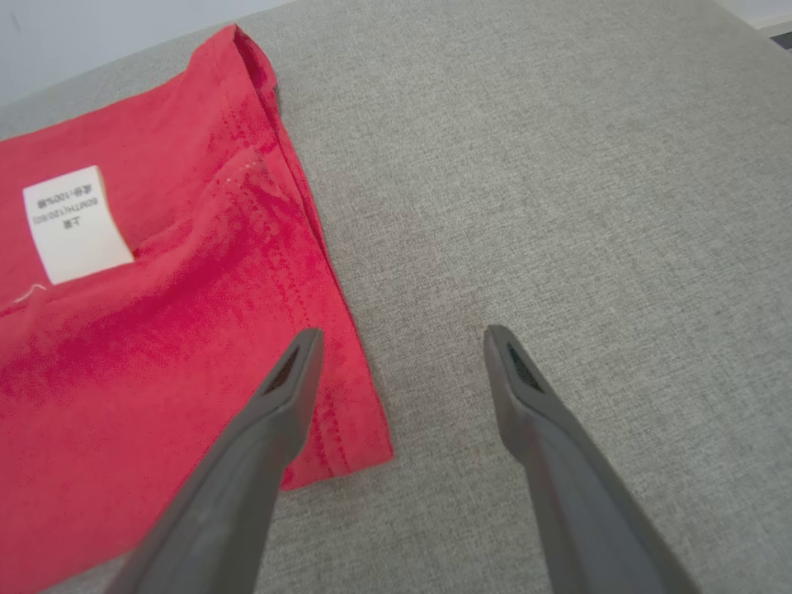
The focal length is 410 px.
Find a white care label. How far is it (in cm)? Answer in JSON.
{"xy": [81, 246], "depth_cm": 13.0}
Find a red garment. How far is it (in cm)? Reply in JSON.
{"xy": [70, 386], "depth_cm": 14.0}
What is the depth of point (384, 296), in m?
0.15
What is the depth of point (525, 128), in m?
0.18
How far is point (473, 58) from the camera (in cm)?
20.6
